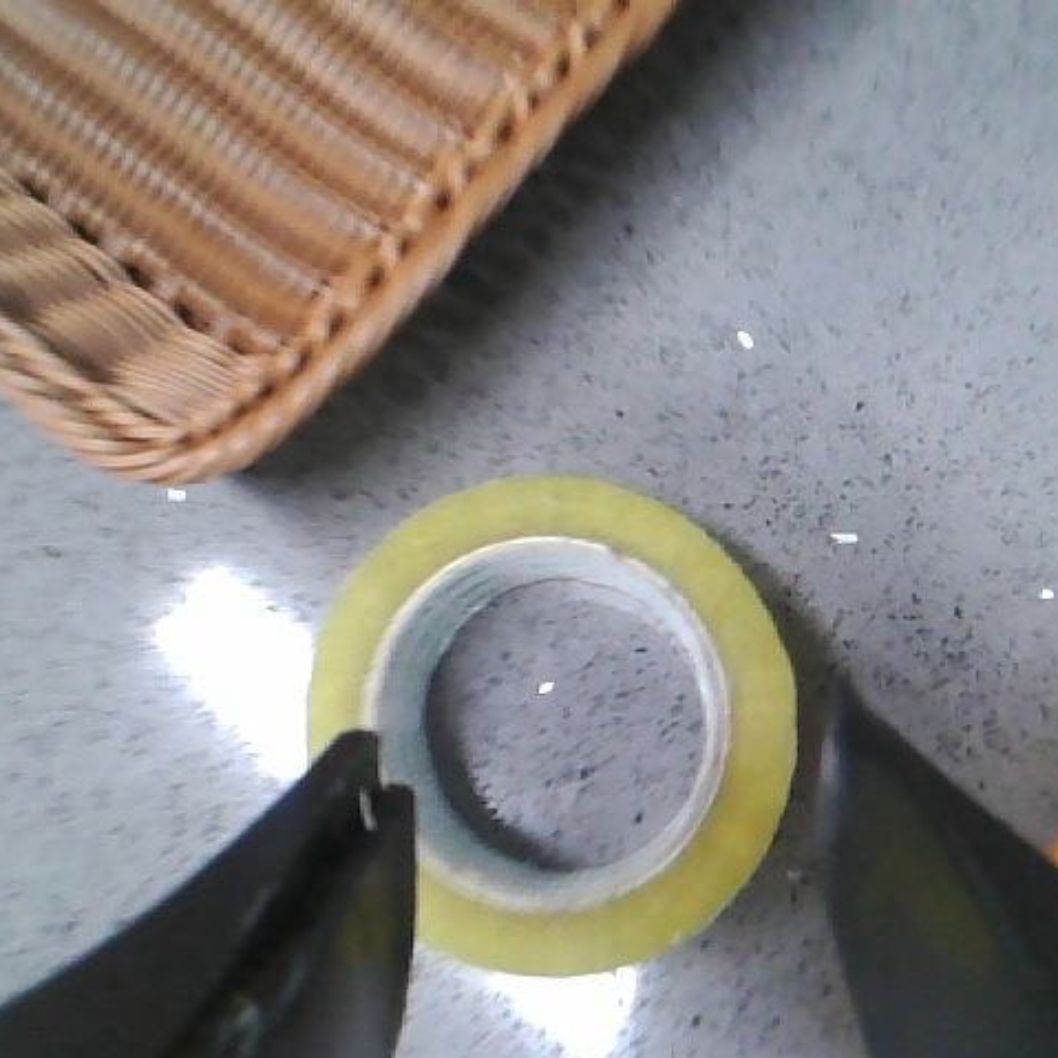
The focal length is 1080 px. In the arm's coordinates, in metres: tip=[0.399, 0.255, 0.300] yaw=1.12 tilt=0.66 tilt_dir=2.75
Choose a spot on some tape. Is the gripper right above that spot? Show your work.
Tape: at (509, 915)
Spot straight below the gripper: (643, 827)
Offset right in the picture ≈ -0.028 m
Offset up in the picture ≈ -0.018 m
Picture right, in the arm's axes = (cos(yaw), sin(yaw)) = (cos(1.12), sin(1.12)) = (0.436, 0.900)
Picture up, in the arm's axes = (-sin(yaw), cos(yaw)) = (-0.900, 0.436)
Move = offset right × picture right + offset up × picture up = -0.028 × (0.436, 0.900) + (-0.018) × (-0.900, 0.436) = (0.004, -0.033) m
Target = tip + move = (0.399, 0.255) + (0.004, -0.033) = (0.403, 0.222) m
Distance to move = √(0.004² + (-0.033)²) = 0.033 m
Lined up (within 0.02 m)? 0.033 ≥ 0.02, so no
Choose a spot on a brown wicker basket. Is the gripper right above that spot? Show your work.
Brown wicker basket: at (175, 210)
Spot straight below the gripper: (643, 827)
Offset right in the picture ≈ -0.125 m
Offset up in the picture ≈ 0.167 m
Picture right, in the arm's axes = (cos(yaw), sin(yaw)) = (cos(1.12), sin(1.12)) = (0.436, 0.900)
Picture up, in the arm's axes = (-sin(yaw), cos(yaw)) = (-0.900, 0.436)
Move = offset right × picture right + offset up × picture up = -0.125 × (0.436, 0.900) + 0.167 × (-0.900, 0.436) = (-0.205, -0.040) m
Target = tip + move = (0.399, 0.255) + (-0.205, -0.040) = (0.194, 0.215) m
Distance to move = √((-0.205)² + (-0.040)²) = 0.209 m
Lined up (within 0.02 m)? 0.209 ≥ 0.02, so no
